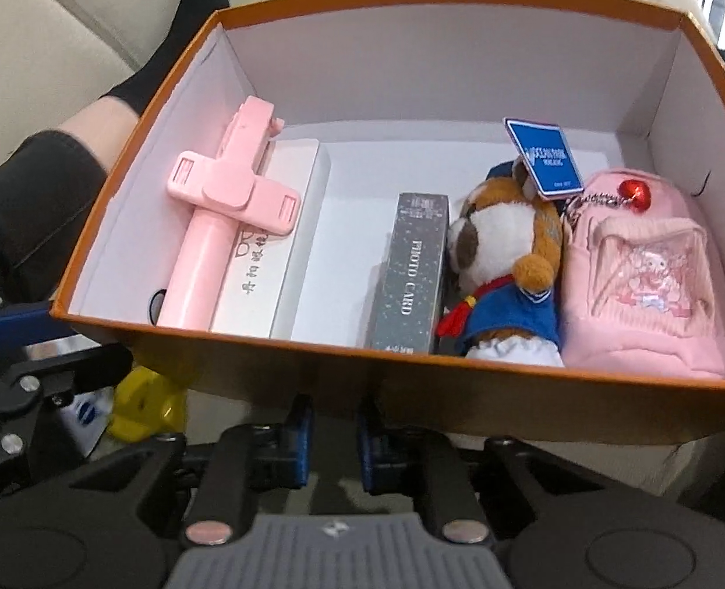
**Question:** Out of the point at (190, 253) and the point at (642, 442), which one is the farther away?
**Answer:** point at (190, 253)

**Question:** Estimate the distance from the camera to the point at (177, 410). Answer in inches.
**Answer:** 9.4

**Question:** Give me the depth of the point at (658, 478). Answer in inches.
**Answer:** 6.6

